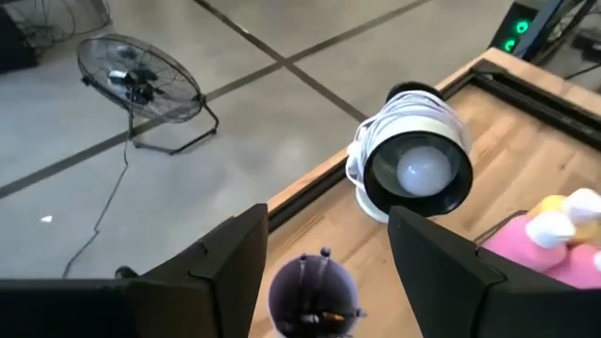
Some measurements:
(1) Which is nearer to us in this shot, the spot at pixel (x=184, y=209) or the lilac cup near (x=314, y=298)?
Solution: The lilac cup near (x=314, y=298).
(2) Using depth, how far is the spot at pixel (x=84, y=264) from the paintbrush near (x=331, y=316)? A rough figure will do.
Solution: Around 1.3 m.
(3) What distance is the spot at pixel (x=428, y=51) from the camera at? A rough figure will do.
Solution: Around 2.3 m.
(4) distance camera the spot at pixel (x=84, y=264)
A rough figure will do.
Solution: Around 1.2 m.
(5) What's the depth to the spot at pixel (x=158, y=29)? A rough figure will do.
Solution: Around 2.4 m.
